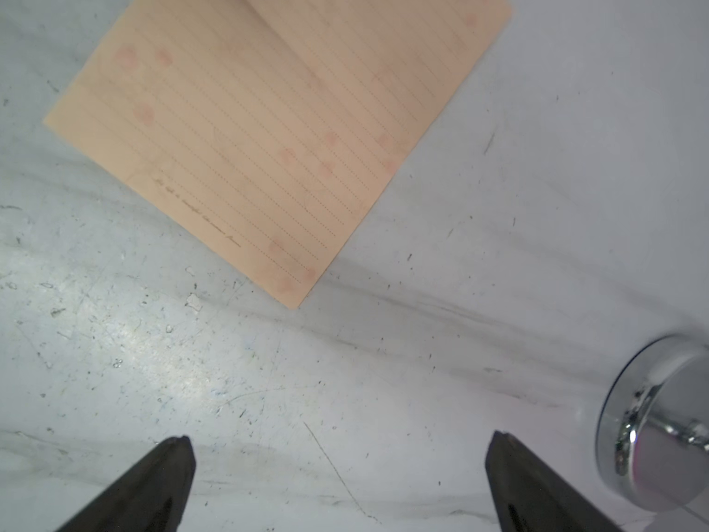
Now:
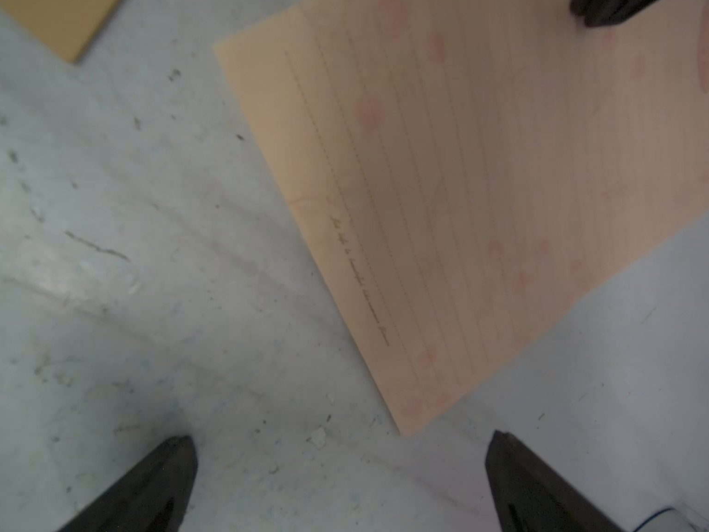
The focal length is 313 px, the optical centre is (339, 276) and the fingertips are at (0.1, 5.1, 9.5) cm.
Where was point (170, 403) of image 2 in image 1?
[77, 291]
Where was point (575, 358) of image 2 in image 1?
[427, 205]
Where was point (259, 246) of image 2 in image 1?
[92, 180]
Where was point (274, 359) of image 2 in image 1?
[134, 250]
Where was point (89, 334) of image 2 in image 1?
[15, 256]
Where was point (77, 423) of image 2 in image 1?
[28, 311]
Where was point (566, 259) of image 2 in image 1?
[366, 137]
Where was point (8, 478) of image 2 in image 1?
[3, 349]
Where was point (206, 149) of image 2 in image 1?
[37, 135]
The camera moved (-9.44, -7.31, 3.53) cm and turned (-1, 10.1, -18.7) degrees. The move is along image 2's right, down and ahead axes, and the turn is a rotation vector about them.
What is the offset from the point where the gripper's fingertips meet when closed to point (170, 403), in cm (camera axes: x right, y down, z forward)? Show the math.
Same point in image 1: (77, 291)
Lens distortion: small
Without the rotation = (77, 291) rotated by (1, -10.1, 18.7) degrees = (-22, 177)
Parallax in y = 177 - 403 = -226 px
Pixels from centre = 177 - 276 = -99 px
Depth = (focal length * move down - pixels from centre * move ahead) / parallax = (313 * (-7.31) - (-99) * 3.53) / (-226) = (-2288.03 - (-349.47)) / (-226) = -1938.56 / (-226) = 8.6 cm
Right of the camera ~ -4.6 cm
Down from the camera ~ 3.3 cm
Offset = (right, down, depth) - fingertips = (-4.6, 3.3, 8.6) - (0.1, 5.1, 9.5) = (-4.7, -1.8, -0.9) cm
Is that point where the fingertips would close? no
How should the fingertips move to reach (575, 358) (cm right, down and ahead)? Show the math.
Same point in image 1: (427, 205)
Lens distortion: small
Without the rotation = (427, 205) rotated by (1, -10.1, 18.7) degrees = (389, 224)
Parallax in x = 389 - 575 = -186 px
Pixels from centre = 389 - 339 = 50 px
Depth = (focal length * move right - pixels from centre * move ahead) / parallax = (313 * (-9.44) - 50 * 3.53) / (-186) = (-2954.72 - 176.5) / (-186) = -3131.22 / (-186) = 16.8 cm
Right of the camera ~ 12.8 cm
Down from the camera ~ 4.1 cm
Offset = (right, down, depth) - fingertips = (12.8, 4.1, 16.8) - (0.1, 5.1, 9.5) = (12.7, -1.0, 7.3) cm
Is that point where the fingertips would close? no
